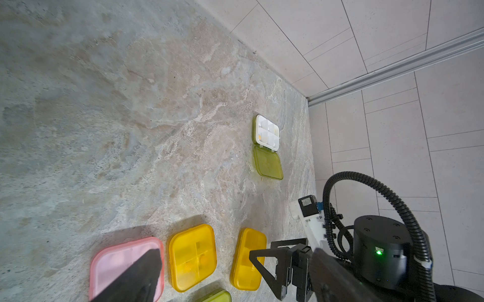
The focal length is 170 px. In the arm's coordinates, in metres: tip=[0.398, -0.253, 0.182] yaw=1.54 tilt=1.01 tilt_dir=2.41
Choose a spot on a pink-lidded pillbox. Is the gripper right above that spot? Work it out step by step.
Pink-lidded pillbox: at (113, 260)
Where the gripper would land: (138, 226)
Gap right in the image ≈ -0.023 m
Gap up in the image ≈ -0.029 m
Image right, in the arm's axes = (cos(yaw), sin(yaw)) = (cos(1.54), sin(1.54)) = (0.031, 1.000)
Image up, in the arm's axes = (-sin(yaw), cos(yaw)) = (-1.000, 0.031)
Move = gap right × image right + gap up × image up = -0.023 × (0.031, 1.000) + (-0.029) × (-1.000, 0.031) = (0.028, -0.024) m
New position = tip + move = (0.398, -0.253) + (0.028, -0.024) = (0.426, -0.277) m
Length of the move = √(0.028² + (-0.024)²) = 0.037 m
Lined up (within 0.02 m)? 0.037 ≥ 0.02, so no
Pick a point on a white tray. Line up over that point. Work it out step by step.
White tray: at (268, 129)
Where the gripper would land: (138, 226)
Gap right in the image ≈ 0.261 m
Gap up in the image ≈ 0.188 m
Image right, in the arm's axes = (cos(yaw), sin(yaw)) = (cos(1.54), sin(1.54)) = (0.031, 1.000)
Image up, in the arm's axes = (-sin(yaw), cos(yaw)) = (-1.000, 0.031)
Move = gap right × image right + gap up × image up = 0.261 × (0.031, 1.000) + 0.188 × (-1.000, 0.031) = (-0.180, 0.267) m
New position = tip + move = (0.398, -0.253) + (-0.180, 0.267) = (0.218, 0.014) m
Length of the move = √((-0.180)² + 0.267²) = 0.322 m
Lined up before the move (within 0.02 m)? 0.322 ≥ 0.02, so no
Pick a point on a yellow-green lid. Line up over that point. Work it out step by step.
Yellow-green lid: at (268, 161)
Where the gripper would land: (138, 226)
Gap right in the image ≈ 0.269 m
Gap up in the image ≈ 0.113 m
Image right, in the arm's axes = (cos(yaw), sin(yaw)) = (cos(1.54), sin(1.54)) = (0.031, 1.000)
Image up, in the arm's axes = (-sin(yaw), cos(yaw)) = (-1.000, 0.031)
Move = gap right × image right + gap up × image up = 0.269 × (0.031, 1.000) + 0.113 × (-1.000, 0.031) = (-0.105, 0.273) m
New position = tip + move = (0.398, -0.253) + (-0.105, 0.273) = (0.293, 0.020) m
Length of the move = √((-0.105)² + 0.273²) = 0.292 m
Lined up before the move (within 0.02 m)? 0.292 ≥ 0.02, so no
